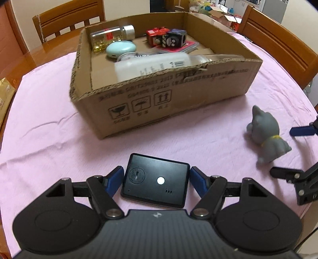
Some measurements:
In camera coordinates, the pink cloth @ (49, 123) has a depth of 186 millimeters.
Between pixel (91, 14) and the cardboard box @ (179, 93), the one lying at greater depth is pixel (91, 14).
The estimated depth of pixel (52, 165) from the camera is 156 millimeters.
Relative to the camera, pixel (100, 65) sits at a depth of 233 millimeters.
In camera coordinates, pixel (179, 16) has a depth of 277 millimeters.
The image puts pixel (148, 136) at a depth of 179 millimeters.
